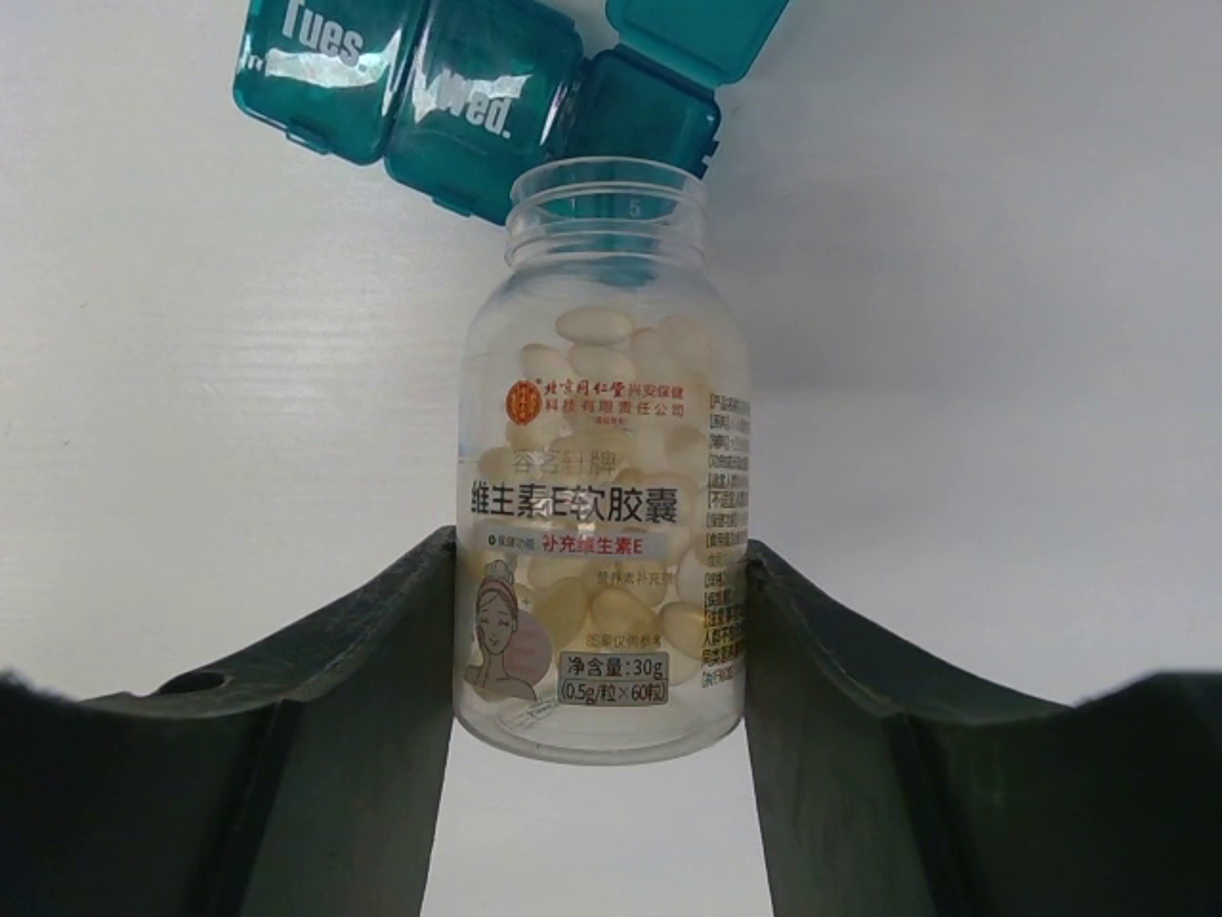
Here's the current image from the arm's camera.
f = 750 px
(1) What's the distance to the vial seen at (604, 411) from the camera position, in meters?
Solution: 0.108 meters
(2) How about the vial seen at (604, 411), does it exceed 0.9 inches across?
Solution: yes
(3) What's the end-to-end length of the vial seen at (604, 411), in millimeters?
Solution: 91 millimeters
